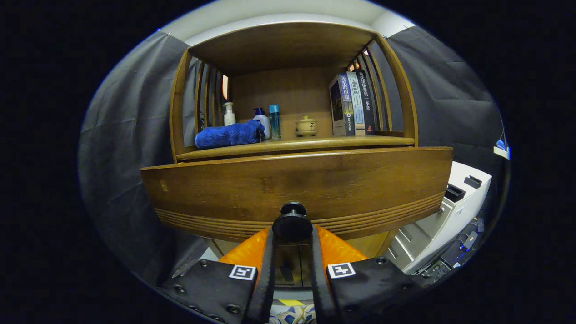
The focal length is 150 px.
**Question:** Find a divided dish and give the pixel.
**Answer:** I don't see any divided dish in this image.

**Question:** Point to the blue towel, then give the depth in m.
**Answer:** (229, 135), 0.349 m

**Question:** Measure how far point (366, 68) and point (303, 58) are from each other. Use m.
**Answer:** I get 0.254 m.

